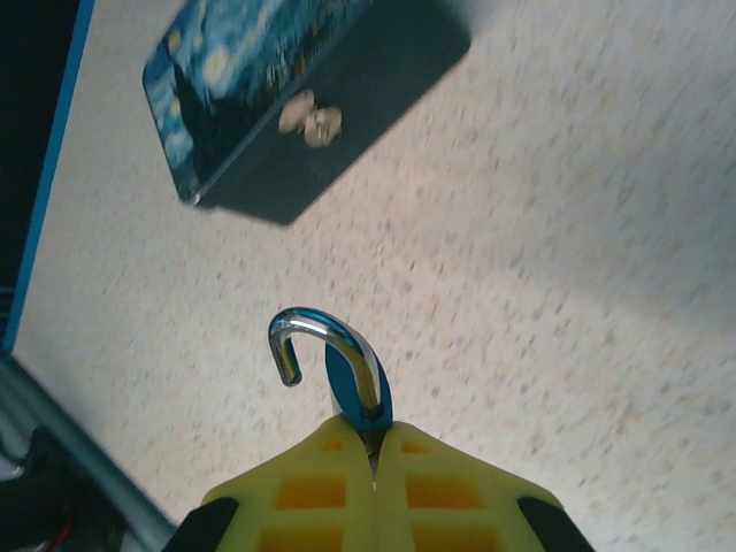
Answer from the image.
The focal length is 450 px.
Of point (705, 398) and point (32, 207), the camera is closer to point (705, 398).
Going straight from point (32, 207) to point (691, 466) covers 77.4 centimetres.
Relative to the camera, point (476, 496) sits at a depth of 6.6 centimetres.
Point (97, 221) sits 48.1 centimetres from the camera.
